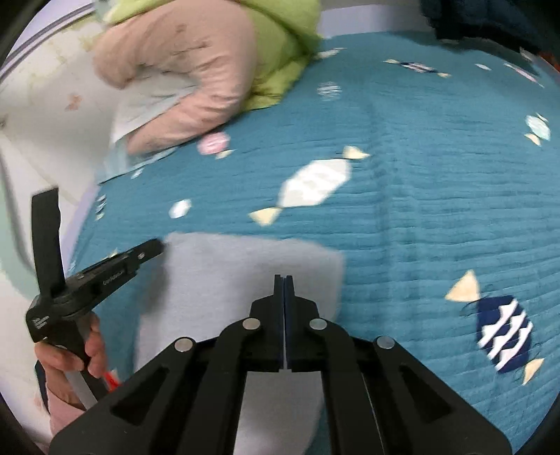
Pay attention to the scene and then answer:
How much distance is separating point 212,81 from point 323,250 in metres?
0.38

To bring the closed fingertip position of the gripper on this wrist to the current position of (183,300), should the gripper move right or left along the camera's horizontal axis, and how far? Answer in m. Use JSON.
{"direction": "left", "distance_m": 0.118}

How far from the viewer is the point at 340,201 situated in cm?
23.1

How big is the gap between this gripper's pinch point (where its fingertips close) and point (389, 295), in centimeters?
10.0

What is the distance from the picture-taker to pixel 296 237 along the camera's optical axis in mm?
230

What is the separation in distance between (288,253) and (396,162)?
17.0 cm

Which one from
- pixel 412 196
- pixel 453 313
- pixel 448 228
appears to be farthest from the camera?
pixel 412 196

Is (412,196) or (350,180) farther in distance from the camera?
(350,180)

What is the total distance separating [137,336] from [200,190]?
262mm

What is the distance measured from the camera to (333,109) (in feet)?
1.07

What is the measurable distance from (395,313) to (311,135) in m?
0.27

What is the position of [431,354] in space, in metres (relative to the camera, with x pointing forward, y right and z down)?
(0.118, 0.123, 0.102)

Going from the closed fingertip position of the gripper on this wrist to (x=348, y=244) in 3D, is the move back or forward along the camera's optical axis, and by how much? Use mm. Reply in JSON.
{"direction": "forward", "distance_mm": 73}

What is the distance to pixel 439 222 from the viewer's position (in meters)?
0.17

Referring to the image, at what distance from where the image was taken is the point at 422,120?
239 mm

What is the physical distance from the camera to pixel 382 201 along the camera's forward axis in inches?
8.26

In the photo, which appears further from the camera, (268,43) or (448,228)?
(268,43)

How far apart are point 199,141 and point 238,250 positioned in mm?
353

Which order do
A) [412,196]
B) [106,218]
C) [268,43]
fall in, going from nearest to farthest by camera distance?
[412,196] < [268,43] < [106,218]

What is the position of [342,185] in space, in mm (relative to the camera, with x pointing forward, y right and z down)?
(241, 74, -50)

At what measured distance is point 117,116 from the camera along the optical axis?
0.43 meters

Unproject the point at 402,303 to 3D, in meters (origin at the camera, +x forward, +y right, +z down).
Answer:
(0.152, 0.103, 0.064)

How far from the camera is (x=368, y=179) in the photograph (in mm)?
231

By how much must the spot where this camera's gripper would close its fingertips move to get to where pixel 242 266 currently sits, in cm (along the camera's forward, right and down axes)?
(9.6, -4.0, 0.4)

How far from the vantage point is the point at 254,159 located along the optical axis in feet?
1.09

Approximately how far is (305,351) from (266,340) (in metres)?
0.01

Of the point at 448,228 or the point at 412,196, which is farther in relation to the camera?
the point at 412,196
